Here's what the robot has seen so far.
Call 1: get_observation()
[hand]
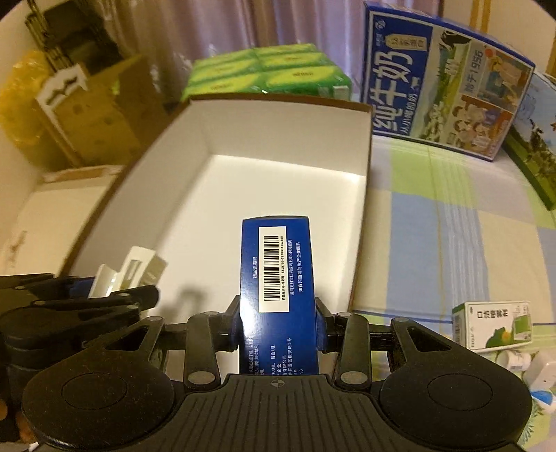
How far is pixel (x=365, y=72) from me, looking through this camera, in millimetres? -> 306
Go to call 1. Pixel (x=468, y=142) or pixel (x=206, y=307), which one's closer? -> pixel (x=206, y=307)
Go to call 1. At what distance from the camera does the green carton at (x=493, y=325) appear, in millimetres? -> 197
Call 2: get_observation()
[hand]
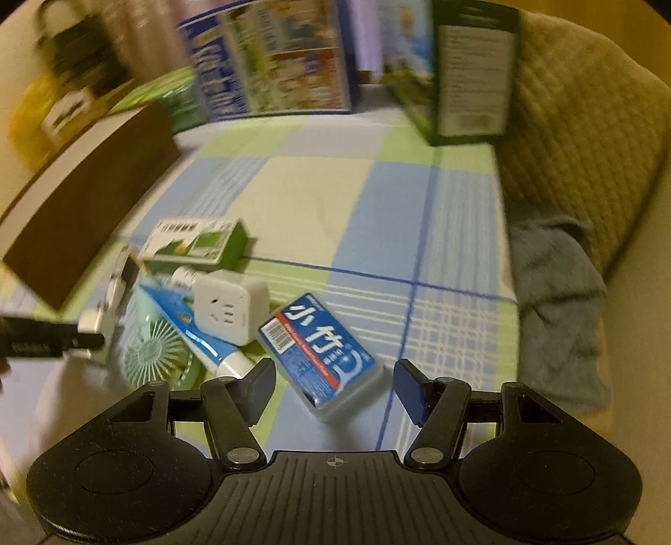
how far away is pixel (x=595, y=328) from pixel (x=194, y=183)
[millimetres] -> 737
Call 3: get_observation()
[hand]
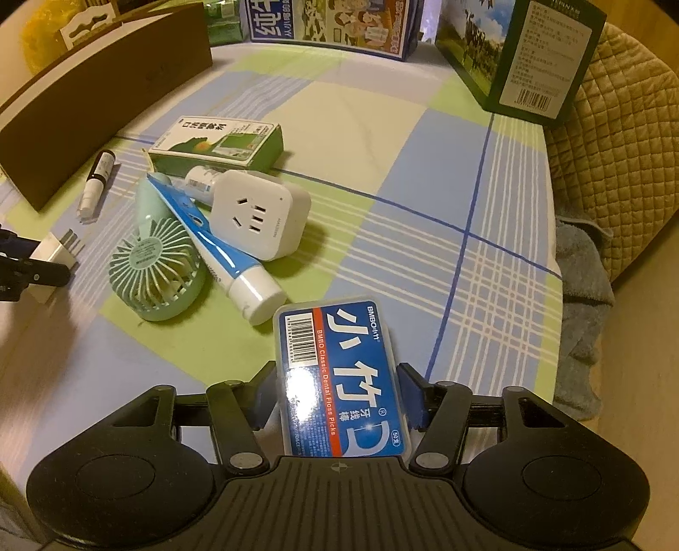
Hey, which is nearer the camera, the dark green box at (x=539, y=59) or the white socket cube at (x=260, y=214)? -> white socket cube
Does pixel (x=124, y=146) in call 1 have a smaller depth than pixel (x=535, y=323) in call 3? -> no
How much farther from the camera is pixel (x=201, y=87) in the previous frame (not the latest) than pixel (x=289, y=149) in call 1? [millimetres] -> 98
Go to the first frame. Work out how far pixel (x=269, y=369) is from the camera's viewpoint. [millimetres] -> 103
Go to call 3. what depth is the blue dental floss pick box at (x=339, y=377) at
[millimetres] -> 123
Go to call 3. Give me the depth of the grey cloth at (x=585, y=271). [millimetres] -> 432
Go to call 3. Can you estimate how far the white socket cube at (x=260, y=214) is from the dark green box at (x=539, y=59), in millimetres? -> 358
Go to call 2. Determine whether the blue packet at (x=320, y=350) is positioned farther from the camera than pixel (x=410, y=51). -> no
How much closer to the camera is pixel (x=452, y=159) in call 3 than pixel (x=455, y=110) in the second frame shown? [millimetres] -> 54
